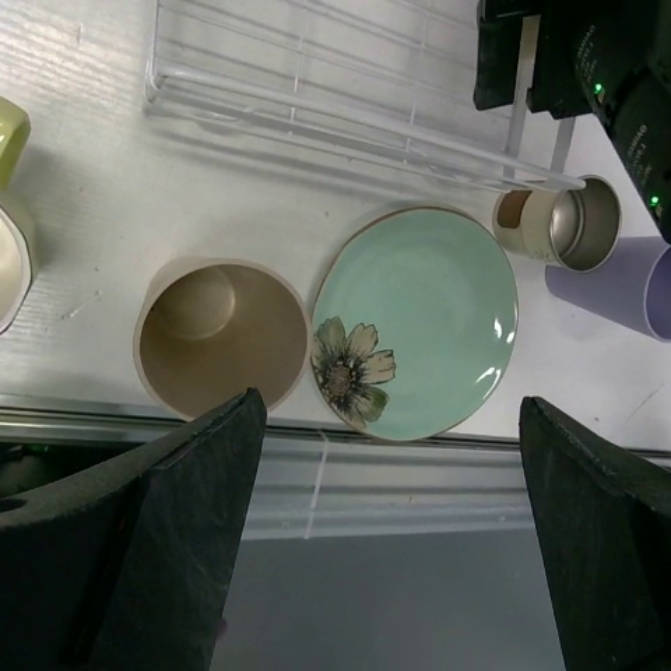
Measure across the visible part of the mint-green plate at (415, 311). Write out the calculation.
Physical size ≈ 19.6 cm
Edge pixels: (410, 439), (419, 209)
Apparent size = √((419 − 410)² + (439 − 209)²) = 230 px
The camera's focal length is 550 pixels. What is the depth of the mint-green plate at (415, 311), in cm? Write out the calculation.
Depth = focal length × physical size ÷ apparent size = 550 × 19.6 ÷ 230 = 46.9 cm
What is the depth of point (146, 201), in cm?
35.4
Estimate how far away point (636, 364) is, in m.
0.637
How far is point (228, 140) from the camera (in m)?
0.369
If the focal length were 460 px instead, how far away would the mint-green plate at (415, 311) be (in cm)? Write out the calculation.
Depth = focal length × physical size ÷ apparent size = 460 × 19.6 ÷ 230 = 39.2 cm
